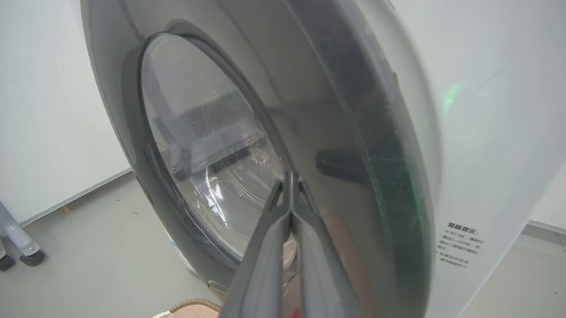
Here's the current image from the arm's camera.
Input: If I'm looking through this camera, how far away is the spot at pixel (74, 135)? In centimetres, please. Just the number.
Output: 77.8
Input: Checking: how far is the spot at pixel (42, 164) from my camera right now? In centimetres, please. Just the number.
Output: 76.6
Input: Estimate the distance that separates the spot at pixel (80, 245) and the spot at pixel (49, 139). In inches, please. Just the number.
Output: 16.3
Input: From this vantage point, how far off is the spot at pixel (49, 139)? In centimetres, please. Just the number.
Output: 76.7
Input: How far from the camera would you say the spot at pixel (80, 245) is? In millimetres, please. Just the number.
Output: 742
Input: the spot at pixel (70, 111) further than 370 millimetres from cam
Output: yes
